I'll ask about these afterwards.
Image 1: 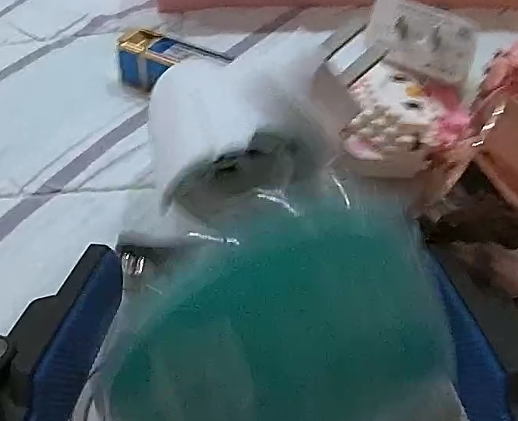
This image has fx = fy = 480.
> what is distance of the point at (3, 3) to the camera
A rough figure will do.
23 cm.
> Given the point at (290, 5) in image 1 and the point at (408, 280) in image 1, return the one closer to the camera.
The point at (408, 280) in image 1.
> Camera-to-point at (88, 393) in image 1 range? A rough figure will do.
11 cm.
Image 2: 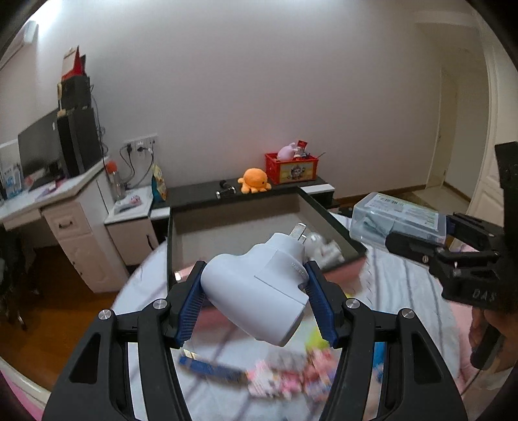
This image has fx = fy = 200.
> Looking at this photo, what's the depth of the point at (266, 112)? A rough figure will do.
126 cm.
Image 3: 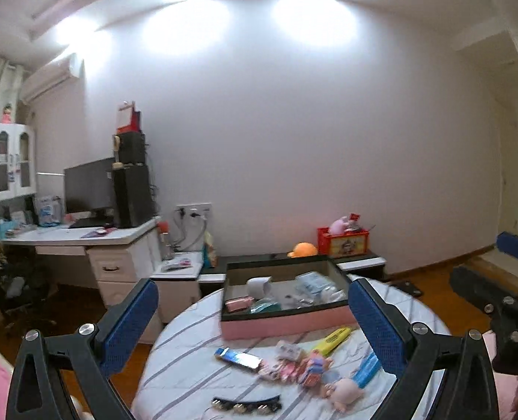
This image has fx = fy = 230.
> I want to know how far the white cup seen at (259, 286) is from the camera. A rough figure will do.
49 cm.
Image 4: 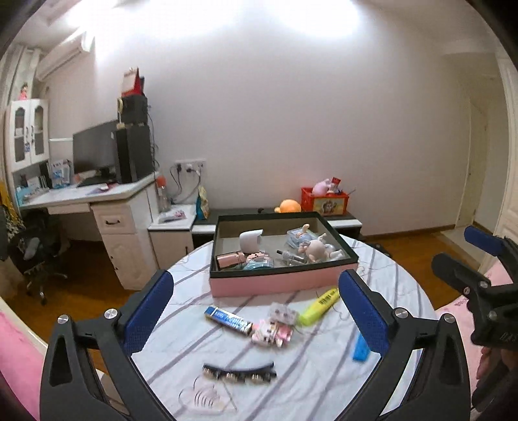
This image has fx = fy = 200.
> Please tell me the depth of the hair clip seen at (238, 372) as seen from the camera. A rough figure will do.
19 cm.
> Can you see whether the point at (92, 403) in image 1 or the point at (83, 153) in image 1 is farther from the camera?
The point at (83, 153) in image 1.
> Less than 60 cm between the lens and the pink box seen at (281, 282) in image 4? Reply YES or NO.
YES.
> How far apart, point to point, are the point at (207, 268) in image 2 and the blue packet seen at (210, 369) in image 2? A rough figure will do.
16 cm.
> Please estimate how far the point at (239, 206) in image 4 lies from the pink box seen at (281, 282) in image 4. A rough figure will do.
127 cm.
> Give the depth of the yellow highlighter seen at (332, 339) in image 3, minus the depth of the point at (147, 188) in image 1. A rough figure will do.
18 cm.
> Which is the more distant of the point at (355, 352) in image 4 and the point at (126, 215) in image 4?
The point at (126, 215) in image 4.
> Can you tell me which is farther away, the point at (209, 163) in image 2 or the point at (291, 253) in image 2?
The point at (209, 163) in image 2.
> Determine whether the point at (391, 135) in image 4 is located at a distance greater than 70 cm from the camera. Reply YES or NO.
YES.
